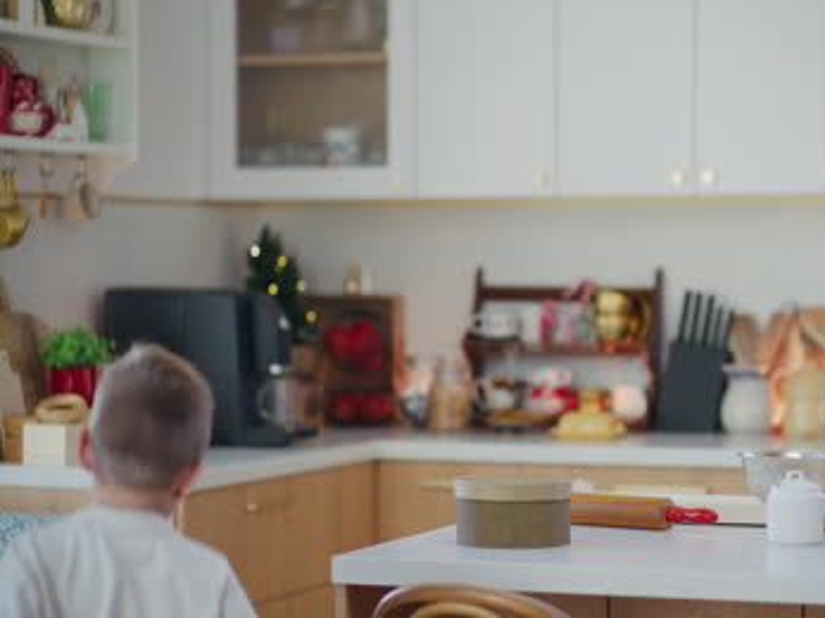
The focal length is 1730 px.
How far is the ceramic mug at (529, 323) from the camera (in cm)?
507.8
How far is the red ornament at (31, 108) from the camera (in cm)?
399.0
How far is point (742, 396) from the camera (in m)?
4.801
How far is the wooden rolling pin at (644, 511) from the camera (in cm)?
294.7
